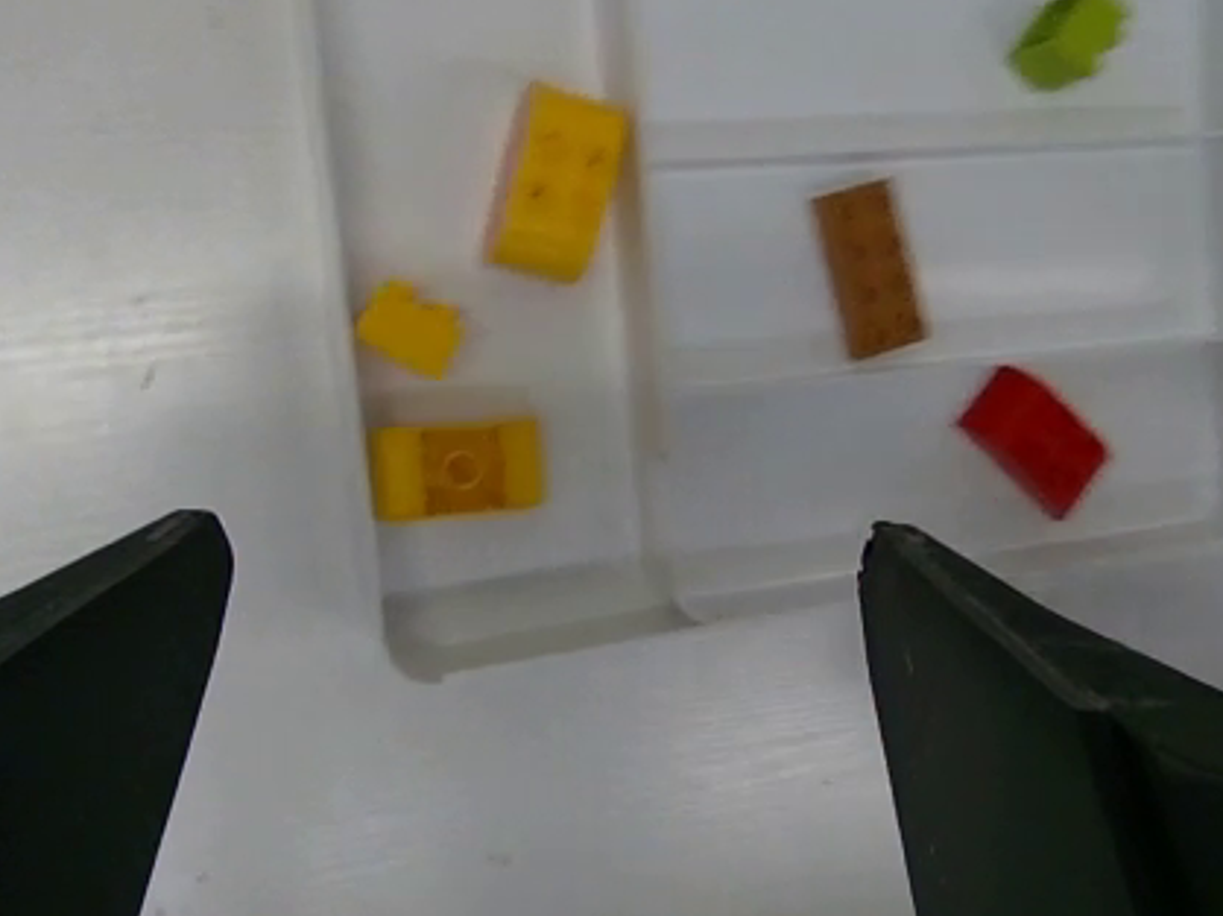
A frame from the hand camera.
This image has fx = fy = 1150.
Choose which is wider in reality, the yellow lego at (566, 153) or the tray at (800, 16).
The tray.
Left or right: which way does the yellow lego at (566, 153) travel to reach the small red plastic brick at (1028, 431) in this shot?
Right.
Can you tell me if the yellow brick at (416, 332) is right or left of the small red plastic brick at (1028, 431) in this shot?
Left.
Is the small red plastic brick at (1028, 431) slimmer than 20mm? Return a boolean.
False
To bring the yellow lego at (566, 153) to the tray at (800, 16), should the robot move it toward the left or the right side of the image?
Right.
Down or up: in the picture, where is the yellow lego at (566, 153) compared with the yellow brick at (416, 332)?
Up.
Vertical direction only, in the image: which way is the tray at (800, 16) from the small red plastic brick at (1028, 431), up or down?
Up.
